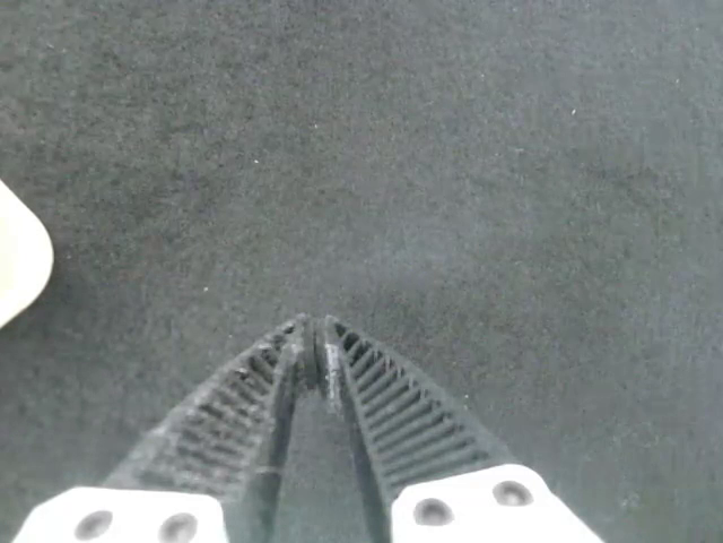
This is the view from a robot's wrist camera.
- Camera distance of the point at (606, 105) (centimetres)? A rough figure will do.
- 19 centimetres
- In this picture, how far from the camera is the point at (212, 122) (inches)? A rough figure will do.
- 7 inches
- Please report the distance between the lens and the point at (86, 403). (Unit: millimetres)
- 151 millimetres
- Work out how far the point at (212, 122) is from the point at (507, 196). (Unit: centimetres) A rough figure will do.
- 10 centimetres
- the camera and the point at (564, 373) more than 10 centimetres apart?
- Yes
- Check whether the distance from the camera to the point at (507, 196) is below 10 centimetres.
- No
